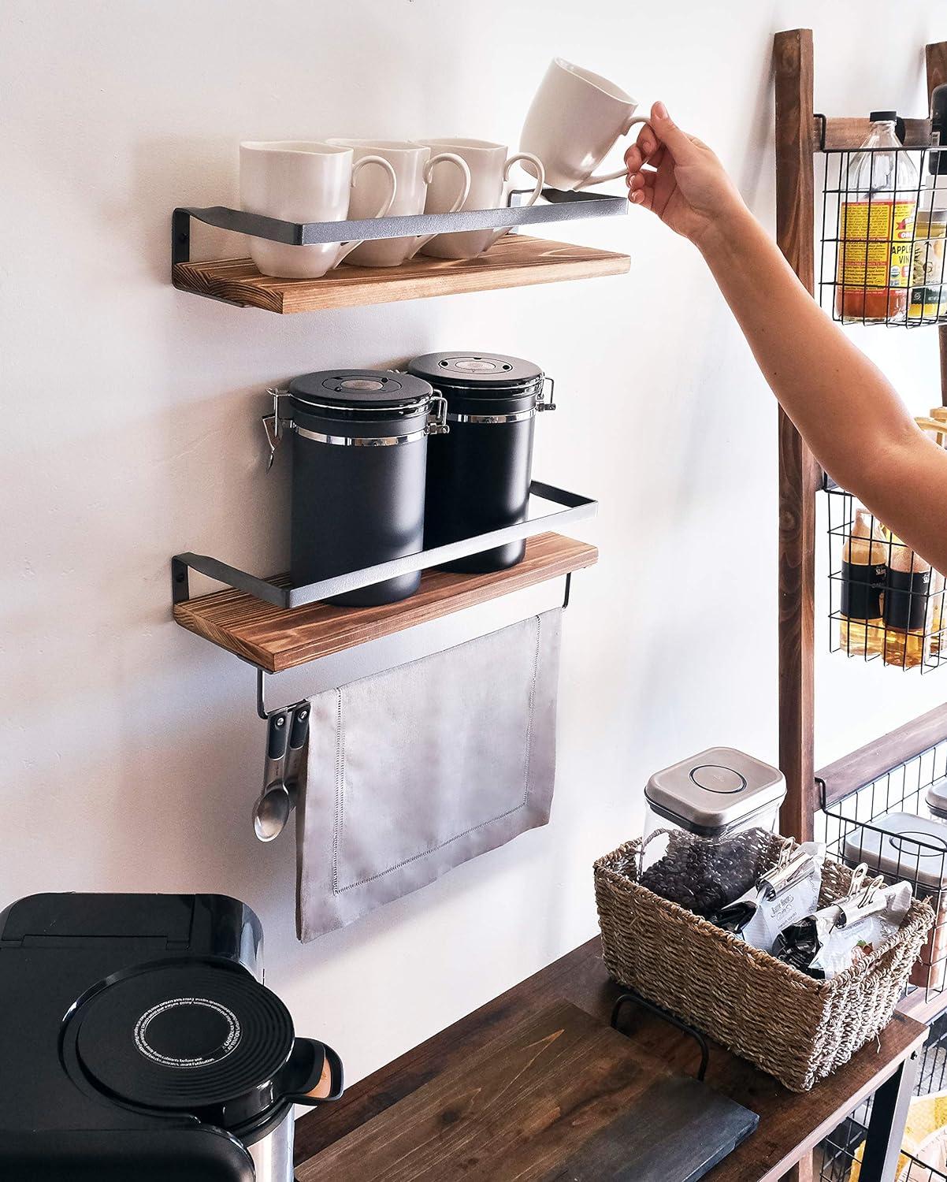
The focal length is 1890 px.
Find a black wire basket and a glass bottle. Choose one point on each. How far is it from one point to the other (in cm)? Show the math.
Black wire basket: pixel (882, 592), depth ≈ 187.1 cm
Glass bottle: pixel (876, 227), depth ≈ 173.0 cm
Gap in the image plane ≈ 33.7 cm
Depth gap = 187.1 − 173.0 = 14.1 cm
Distance = √(gap in the image plane² + depth gap²) = √(33.7² + 14.1²) = 36.5 cm
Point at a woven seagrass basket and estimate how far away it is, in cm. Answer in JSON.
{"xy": [748, 974], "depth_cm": 151.4}
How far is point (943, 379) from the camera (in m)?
2.013
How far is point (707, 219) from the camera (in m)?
1.414
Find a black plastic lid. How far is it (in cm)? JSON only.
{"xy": [184, 1037], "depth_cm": 110.5}
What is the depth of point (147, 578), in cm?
135.6
